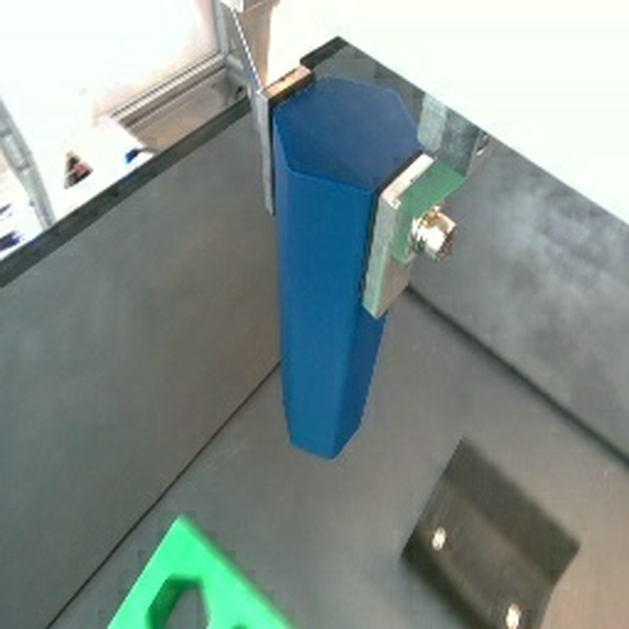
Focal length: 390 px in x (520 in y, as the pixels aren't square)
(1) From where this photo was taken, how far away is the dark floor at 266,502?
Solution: Estimated at 40.3 centimeters.
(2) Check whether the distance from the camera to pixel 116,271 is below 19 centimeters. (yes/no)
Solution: No.
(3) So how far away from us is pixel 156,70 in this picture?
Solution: Depth: 85.5 centimeters.
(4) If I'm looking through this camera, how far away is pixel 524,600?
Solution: It's roughly 35.0 centimeters from the lens.
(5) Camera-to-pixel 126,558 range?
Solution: Maybe 37.7 centimeters.
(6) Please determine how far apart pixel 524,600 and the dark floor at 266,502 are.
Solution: approx 25.3 centimeters
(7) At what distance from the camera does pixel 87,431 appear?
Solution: About 36.4 centimeters.
